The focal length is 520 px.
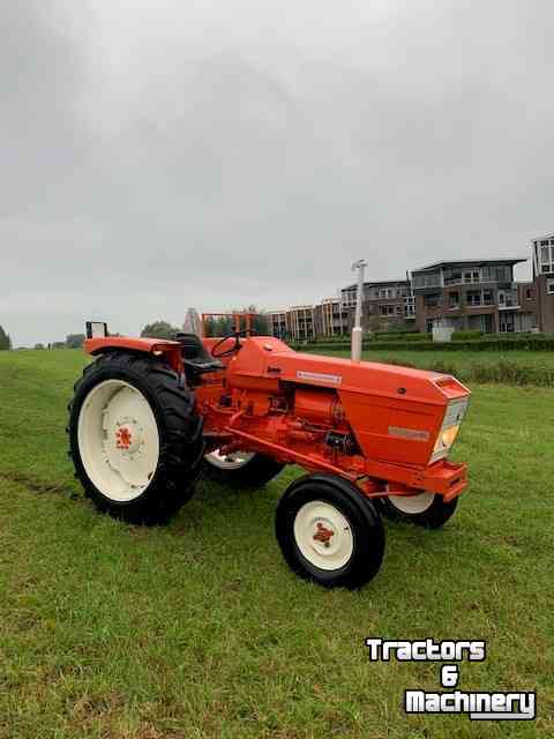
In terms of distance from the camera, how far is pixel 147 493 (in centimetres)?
380

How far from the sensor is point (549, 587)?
3.18 metres

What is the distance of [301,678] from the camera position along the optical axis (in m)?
2.38

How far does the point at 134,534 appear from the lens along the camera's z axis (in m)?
3.80

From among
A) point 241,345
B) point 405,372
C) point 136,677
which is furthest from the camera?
point 241,345

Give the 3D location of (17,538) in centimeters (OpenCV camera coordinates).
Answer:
(-184, 120, 367)

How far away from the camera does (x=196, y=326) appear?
189 inches

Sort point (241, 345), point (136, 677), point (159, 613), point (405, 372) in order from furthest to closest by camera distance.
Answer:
point (241, 345), point (405, 372), point (159, 613), point (136, 677)

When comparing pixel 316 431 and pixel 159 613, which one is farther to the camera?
pixel 316 431

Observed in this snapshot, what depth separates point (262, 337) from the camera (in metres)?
4.27

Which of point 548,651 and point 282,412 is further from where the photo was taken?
point 282,412

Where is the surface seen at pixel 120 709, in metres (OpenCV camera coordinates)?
(-0.66, 1.43, 2.18)

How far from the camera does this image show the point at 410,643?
2611 mm

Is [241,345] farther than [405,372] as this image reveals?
Yes

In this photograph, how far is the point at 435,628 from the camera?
2.78m

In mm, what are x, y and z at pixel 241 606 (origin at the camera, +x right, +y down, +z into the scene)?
(-197, 1327, 2896)

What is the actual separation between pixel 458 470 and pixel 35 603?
2.69 m

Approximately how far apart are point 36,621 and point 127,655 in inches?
24.3

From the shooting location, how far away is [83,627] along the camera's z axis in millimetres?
2678

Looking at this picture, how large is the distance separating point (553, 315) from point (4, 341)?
4862 centimetres

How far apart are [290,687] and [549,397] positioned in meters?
11.0

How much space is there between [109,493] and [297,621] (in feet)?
6.53

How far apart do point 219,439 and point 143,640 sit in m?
1.80
